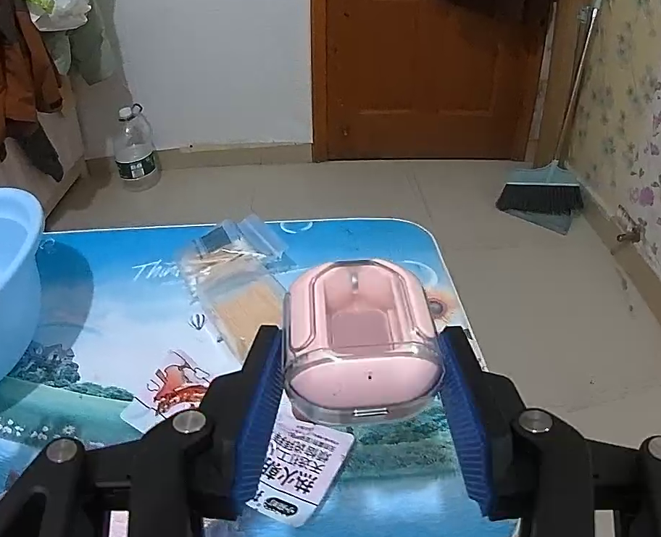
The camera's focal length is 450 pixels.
> What's the distance to the surface at (x=33, y=319) from the camera position in cm? Reply in plain English.
Looks like 33.1 cm.
> distance camera the surface at (x=513, y=306)
Report lengths in cm. Reply in plain English.
It's 115.5 cm away.
> How far is the surface at (x=261, y=404) away from the surface at (x=433, y=155) in cm? Reply in plain English.
Straight line: 180.9 cm.
> The surface at (x=602, y=146) and the surface at (x=555, y=453): distance in cm? Reply in plain English.
159.8 cm or so.
> How far do you reckon the surface at (x=513, y=306) is from the surface at (x=539, y=17) in cm? Reply in plain English.
My estimate is 102.4 cm.
> Give me the depth of the surface at (x=602, y=146). Report lengths in cm. Reply in plain English.
I'd estimate 129.7 cm.
> For this image, determine the depth of the surface at (x=539, y=17). Report lengths in cm. Reply in plain English.
About 126.2 cm.
